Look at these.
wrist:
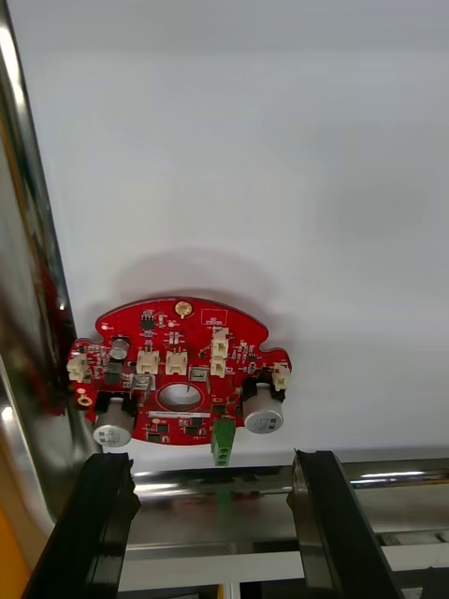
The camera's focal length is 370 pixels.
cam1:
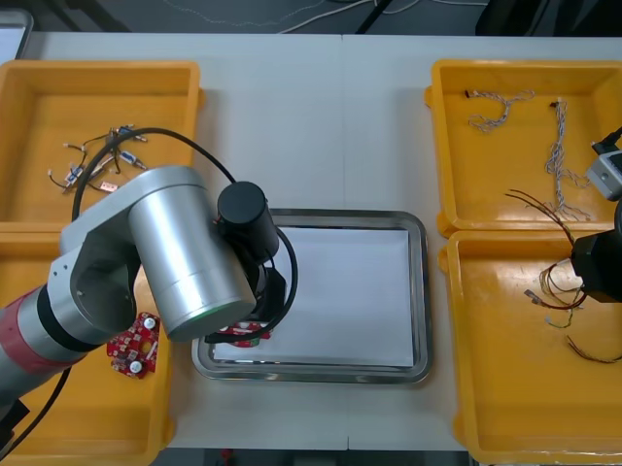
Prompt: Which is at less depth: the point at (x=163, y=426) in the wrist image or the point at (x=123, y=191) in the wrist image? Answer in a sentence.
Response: Between the point at (x=163, y=426) in the wrist image and the point at (x=123, y=191) in the wrist image, the one more in the foreground is the point at (x=123, y=191) in the wrist image.

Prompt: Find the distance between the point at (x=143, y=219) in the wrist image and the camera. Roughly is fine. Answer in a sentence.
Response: The depth of the point at (x=143, y=219) in the wrist image is 14 centimeters.

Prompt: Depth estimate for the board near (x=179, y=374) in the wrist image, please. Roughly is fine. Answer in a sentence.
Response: Measured from the camera, the board near (x=179, y=374) in the wrist image is 15 centimeters away.

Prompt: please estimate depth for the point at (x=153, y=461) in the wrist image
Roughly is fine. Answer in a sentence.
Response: The point at (x=153, y=461) in the wrist image lies at roughly 19 centimeters from the camera.

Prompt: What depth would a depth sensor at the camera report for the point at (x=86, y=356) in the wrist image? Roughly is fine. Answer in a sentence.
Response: The camera depth at the point at (x=86, y=356) in the wrist image is 15 centimeters.

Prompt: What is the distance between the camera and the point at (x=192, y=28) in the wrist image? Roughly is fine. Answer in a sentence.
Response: Measured from the camera, the point at (x=192, y=28) in the wrist image is 11 centimeters away.

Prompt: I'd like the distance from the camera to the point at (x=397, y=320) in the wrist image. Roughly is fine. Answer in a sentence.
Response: From the look of it, the point at (x=397, y=320) in the wrist image is 16 centimeters from the camera.

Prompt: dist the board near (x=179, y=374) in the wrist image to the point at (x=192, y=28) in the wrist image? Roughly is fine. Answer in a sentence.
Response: The estimated distance from the point at (x=192, y=28) in the wrist image to the board near (x=179, y=374) in the wrist image is 12 centimeters.

